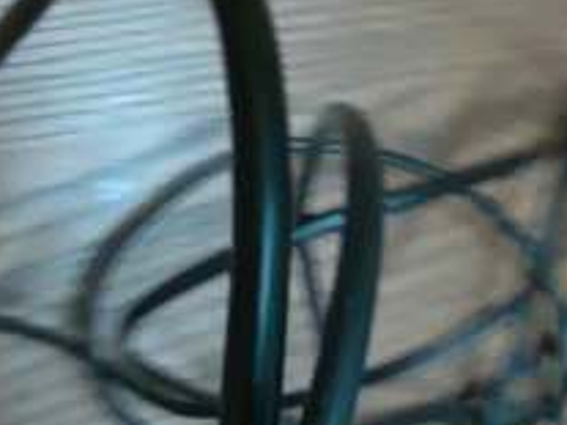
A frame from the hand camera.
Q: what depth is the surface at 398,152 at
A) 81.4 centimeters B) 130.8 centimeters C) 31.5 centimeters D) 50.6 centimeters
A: C
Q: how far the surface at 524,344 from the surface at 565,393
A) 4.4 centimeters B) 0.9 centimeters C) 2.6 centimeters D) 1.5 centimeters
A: C
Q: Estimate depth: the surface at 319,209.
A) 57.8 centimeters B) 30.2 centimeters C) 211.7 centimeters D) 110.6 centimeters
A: B
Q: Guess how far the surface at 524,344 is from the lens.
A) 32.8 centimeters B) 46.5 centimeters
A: A
